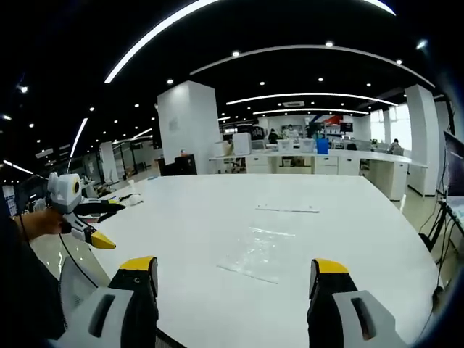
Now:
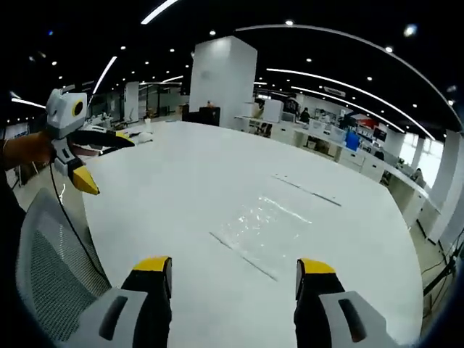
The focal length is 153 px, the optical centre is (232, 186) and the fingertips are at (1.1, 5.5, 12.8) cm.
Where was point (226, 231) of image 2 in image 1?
[229, 260]
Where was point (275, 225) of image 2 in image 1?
[269, 245]
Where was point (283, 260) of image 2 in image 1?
[281, 268]
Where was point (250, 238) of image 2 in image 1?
[250, 261]
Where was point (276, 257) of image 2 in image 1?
[275, 267]
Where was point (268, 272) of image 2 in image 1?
[272, 280]
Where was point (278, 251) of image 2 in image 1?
[275, 264]
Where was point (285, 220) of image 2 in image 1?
[275, 239]
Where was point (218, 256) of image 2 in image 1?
[229, 279]
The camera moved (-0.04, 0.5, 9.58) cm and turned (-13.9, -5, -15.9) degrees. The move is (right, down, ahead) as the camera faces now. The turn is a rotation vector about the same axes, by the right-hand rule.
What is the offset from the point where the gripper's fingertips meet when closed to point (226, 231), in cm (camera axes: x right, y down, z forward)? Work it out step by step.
In image 1: (229, 260)
Lens distortion: too large to triangulate
Depth by eye ~ 31.6 cm
Right of the camera ~ -1.3 cm
Down from the camera ~ 9.6 cm
From the fingertips = (right, down, depth) - fingertips = (-1.3, 9.6, 31.6) - (1.1, 5.5, 12.8) = (-2.4, 4.1, 18.8) cm
Would the fingertips close on that exact spot? no
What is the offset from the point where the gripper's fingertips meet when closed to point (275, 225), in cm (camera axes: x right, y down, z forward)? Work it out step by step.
In image 1: (269, 245)
Lens distortion: too large to triangulate
Depth by eye ~ 34.4 cm
Right of the camera ~ 10.2 cm
Down from the camera ~ 9.2 cm
From the fingertips = (right, down, depth) - fingertips = (10.2, 9.2, 34.4) - (1.1, 5.5, 12.8) = (9.1, 3.7, 21.6) cm
Would the fingertips close on that exact spot? no
